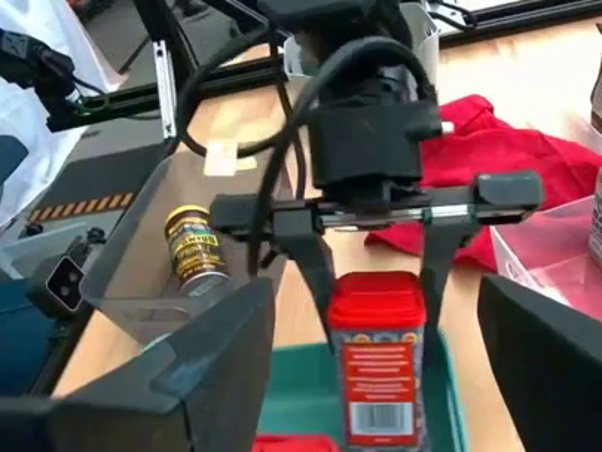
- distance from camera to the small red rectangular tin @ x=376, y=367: 23.1 cm
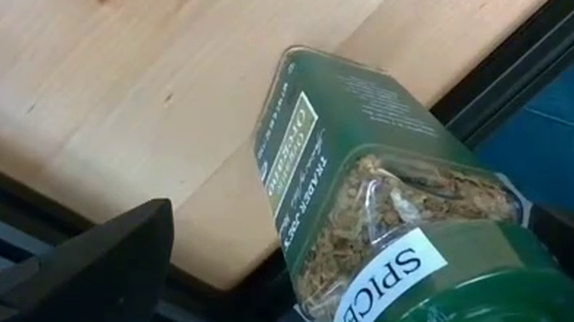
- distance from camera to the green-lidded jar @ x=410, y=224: 8.4 cm
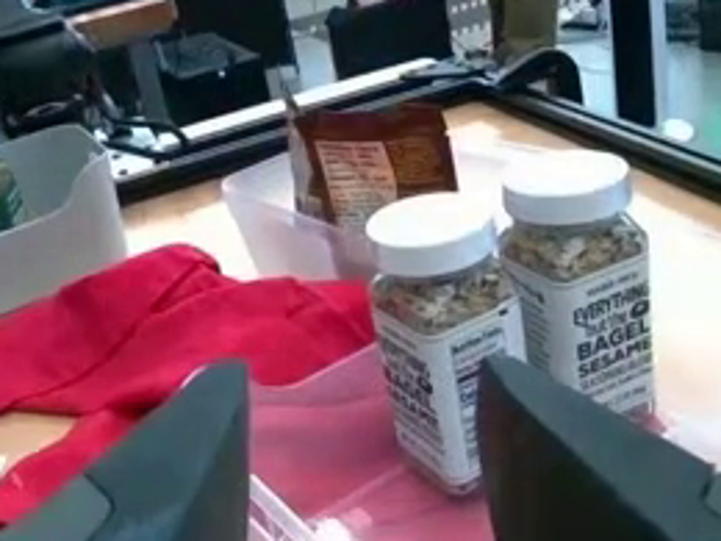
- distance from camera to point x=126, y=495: 6.9 cm
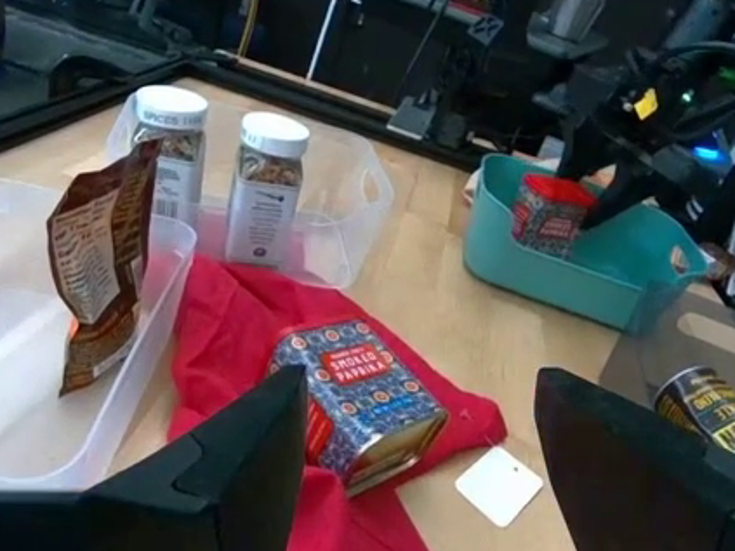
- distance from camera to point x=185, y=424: 26.7 cm
